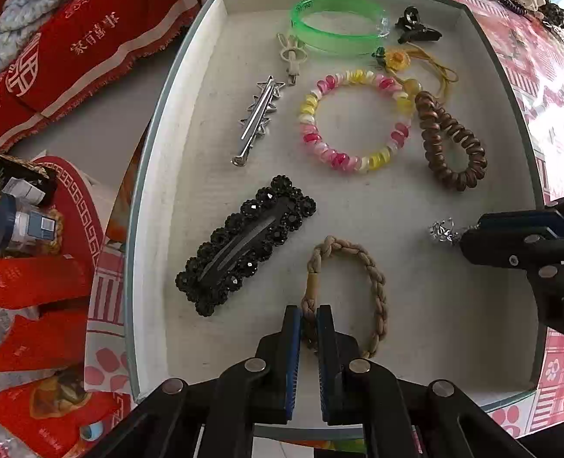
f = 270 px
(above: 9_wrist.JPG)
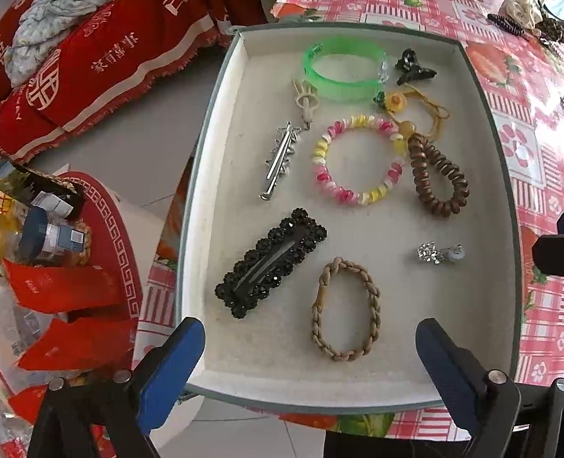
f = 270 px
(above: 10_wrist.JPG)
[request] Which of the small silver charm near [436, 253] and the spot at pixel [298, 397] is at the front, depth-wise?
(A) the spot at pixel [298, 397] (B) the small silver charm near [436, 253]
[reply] (A)
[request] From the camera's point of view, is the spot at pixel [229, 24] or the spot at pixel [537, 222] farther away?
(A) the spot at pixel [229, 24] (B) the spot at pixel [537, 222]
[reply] (A)
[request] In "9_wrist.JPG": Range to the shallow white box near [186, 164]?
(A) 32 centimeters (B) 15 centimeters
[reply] (B)
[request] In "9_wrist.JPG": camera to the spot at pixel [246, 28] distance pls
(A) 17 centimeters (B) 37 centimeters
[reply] (A)
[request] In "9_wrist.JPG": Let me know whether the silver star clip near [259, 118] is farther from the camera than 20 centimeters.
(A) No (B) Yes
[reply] (A)
